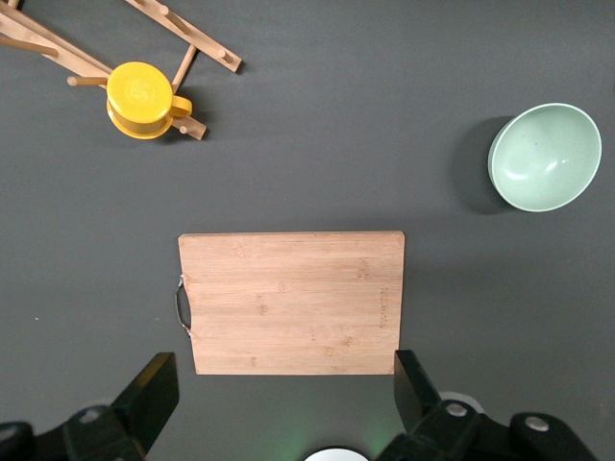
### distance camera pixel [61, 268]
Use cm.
Pixel [61, 268] sits about 57.8 centimetres away.

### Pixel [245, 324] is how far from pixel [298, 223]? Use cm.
Roughly 18.3 centimetres.

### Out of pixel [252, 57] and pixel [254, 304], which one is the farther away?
Pixel [254, 304] lies farther out.

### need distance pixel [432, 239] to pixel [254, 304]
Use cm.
Close to 28.8 centimetres.

